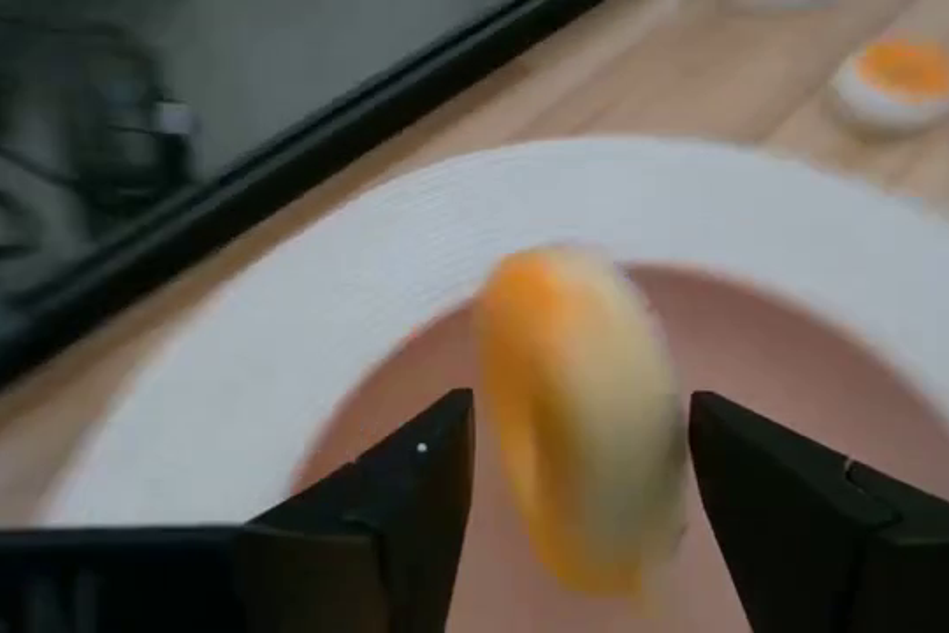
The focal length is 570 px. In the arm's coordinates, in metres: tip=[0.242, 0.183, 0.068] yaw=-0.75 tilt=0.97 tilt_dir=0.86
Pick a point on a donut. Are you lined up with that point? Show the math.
Donut: pixel (582, 422)
Going straight down, the gripper lands at: (586, 421)
Error right in the image ≈ -0.001 m
Error up in the image ≈ -0.005 m
Image right, in the arm's axes = (cos(yaw), sin(yaw)) = (cos(-0.75), sin(-0.75)) = (0.732, -0.682)
Image up, in the arm's axes = (-sin(yaw), cos(yaw)) = (0.682, 0.732)
Move = error right × image right + error up × image up = -0.001 × (0.732, -0.682) + (-0.005) × (0.682, 0.732) = (-0.004, -0.003) m
Goal = tip + move = (0.242, 0.183) + (-0.004, -0.003) = (0.238, 0.180) m
Length of the move = √((-0.004)² + (-0.003)²) = 0.005 m
Lined up (within 0.02 m)? 0.005 < 0.02, so yes
